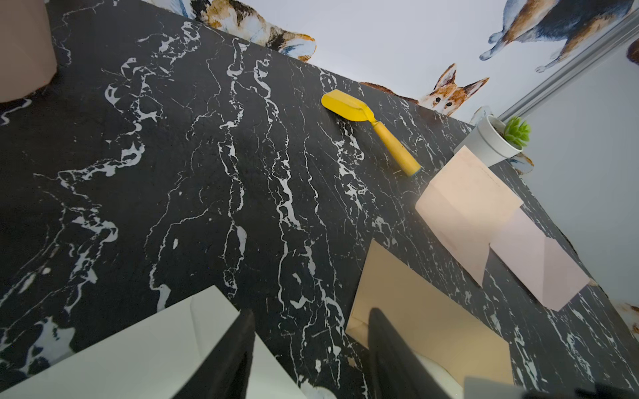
Starting above the tan envelope at <425, 311>, does the gripper need to move right in the image to reach the white envelope at <138, 345>? -> no
Splitting the photo into two halves along a vertical line through the gripper, is the tan envelope at <425, 311> found in the left or right part? -> right
If the tan envelope at <425, 311> is ranked as more distant from the camera than the white envelope at <138, 345>, is that ranking correct or wrong? -> correct
Would the tan envelope at <425, 311> need a longer hook than the white envelope at <138, 345> to pull it in to the camera? -> yes
